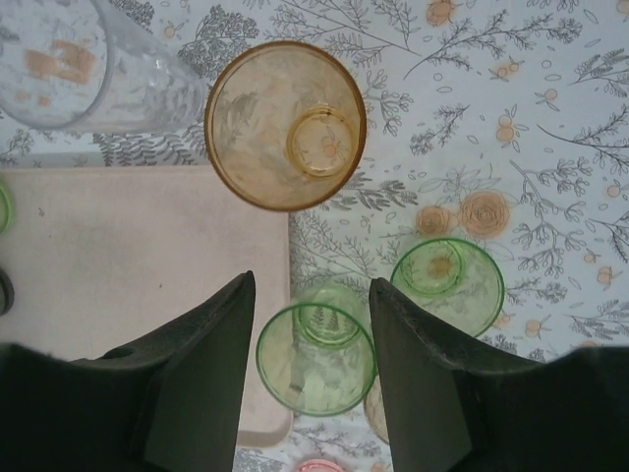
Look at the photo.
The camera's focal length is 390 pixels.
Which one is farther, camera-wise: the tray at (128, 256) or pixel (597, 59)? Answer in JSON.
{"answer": "tray at (128, 256)"}
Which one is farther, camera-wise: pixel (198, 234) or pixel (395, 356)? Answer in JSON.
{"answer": "pixel (198, 234)"}
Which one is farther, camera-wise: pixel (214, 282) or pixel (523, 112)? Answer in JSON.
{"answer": "pixel (214, 282)"}
